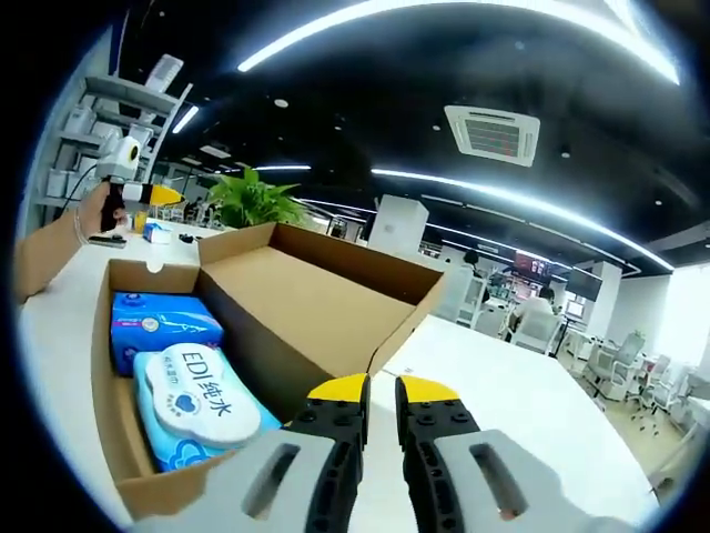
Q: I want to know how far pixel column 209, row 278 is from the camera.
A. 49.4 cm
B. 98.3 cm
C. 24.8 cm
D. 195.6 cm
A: C.
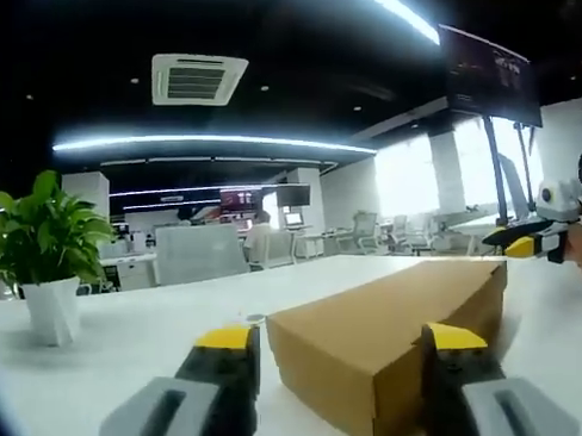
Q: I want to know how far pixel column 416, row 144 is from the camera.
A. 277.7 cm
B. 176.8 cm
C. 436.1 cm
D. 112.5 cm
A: C.
